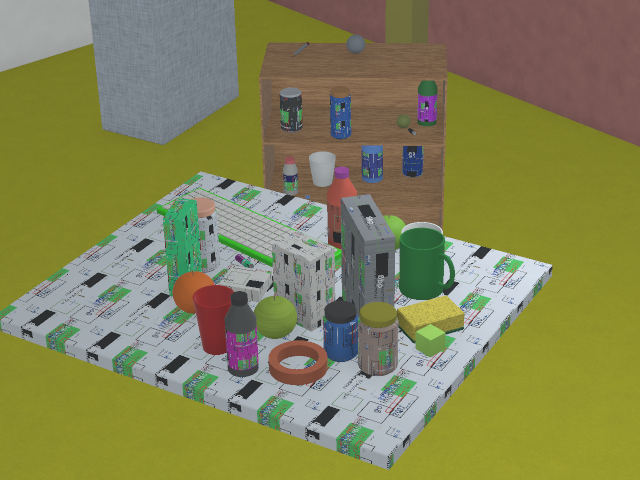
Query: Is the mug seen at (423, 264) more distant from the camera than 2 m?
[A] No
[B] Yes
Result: B
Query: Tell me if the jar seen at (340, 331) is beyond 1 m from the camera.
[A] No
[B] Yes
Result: B
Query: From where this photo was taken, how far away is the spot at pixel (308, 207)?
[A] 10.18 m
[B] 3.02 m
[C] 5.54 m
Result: B
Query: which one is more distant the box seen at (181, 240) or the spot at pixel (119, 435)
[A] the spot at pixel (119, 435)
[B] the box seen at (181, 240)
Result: A
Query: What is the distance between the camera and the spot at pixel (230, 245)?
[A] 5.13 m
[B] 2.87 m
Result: B
